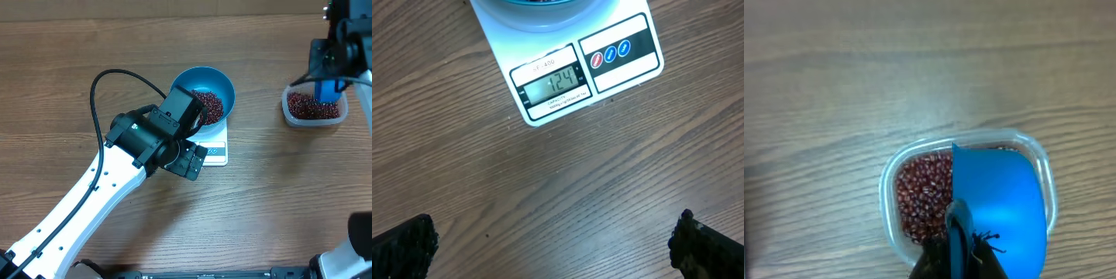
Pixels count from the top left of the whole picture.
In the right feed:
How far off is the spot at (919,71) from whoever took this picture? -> 374 mm.
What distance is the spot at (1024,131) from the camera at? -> 369 mm.
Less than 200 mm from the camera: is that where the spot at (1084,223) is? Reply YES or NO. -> NO.
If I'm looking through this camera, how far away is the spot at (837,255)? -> 346 mm.
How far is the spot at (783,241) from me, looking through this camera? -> 346 mm.
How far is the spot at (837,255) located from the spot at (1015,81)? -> 280 mm.
